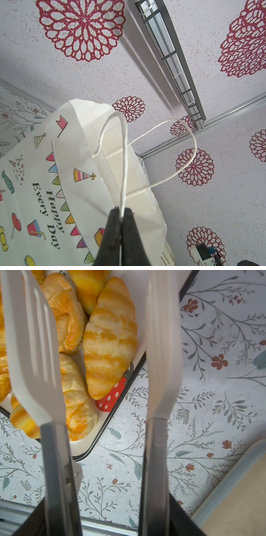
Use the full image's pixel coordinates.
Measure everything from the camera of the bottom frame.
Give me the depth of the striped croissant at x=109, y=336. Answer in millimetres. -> Approximately 164 mm
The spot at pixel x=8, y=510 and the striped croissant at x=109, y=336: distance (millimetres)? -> Approximately 385 mm
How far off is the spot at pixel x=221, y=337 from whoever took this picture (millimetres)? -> Approximately 205 mm
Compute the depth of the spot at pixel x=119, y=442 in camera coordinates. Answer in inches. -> Approximately 9.3 in
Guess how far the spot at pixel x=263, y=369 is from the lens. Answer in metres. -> Approximately 0.209 m
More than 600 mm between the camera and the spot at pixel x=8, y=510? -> No
